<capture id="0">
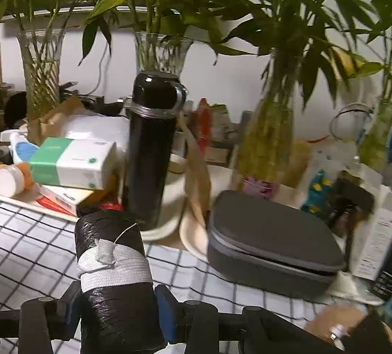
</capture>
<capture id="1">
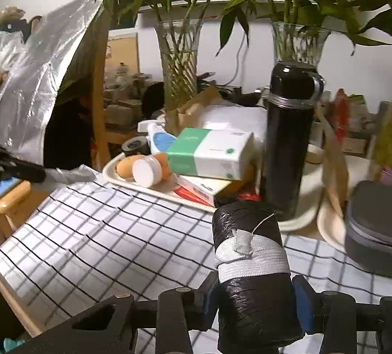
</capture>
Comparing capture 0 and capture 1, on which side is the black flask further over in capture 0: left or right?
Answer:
left
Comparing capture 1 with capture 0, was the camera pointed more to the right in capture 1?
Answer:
no
